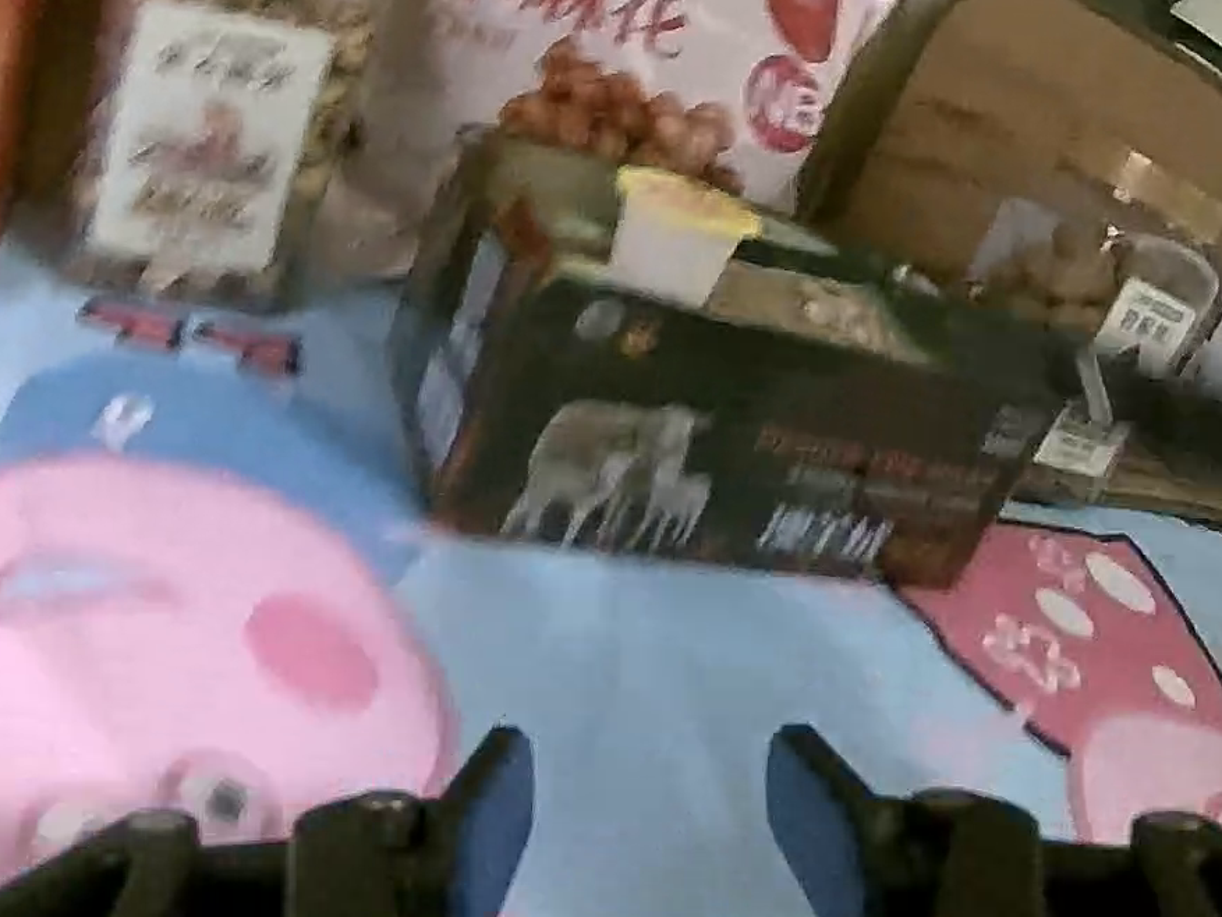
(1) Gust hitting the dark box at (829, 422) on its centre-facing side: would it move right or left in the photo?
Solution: Right
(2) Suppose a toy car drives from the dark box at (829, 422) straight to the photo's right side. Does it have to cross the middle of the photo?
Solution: No
